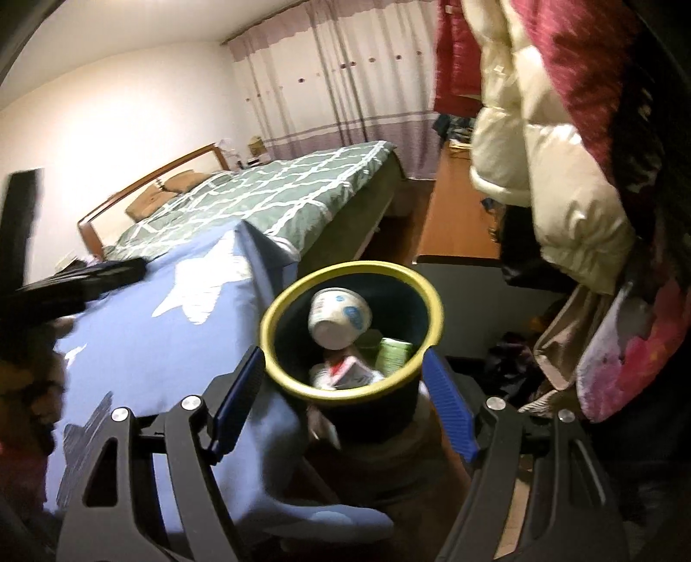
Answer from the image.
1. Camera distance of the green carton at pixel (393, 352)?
Estimated at 39.1 cm.
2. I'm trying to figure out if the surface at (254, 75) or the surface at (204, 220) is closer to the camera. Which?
I'd say the surface at (204, 220).
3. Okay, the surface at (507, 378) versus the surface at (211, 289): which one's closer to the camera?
The surface at (211, 289), I think.
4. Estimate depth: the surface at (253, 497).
That's 13.5 cm.
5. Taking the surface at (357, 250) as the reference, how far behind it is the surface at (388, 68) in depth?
The surface at (388, 68) is 71.0 cm farther back.
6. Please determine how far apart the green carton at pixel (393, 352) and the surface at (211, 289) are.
About 29.4 cm, straight-line.
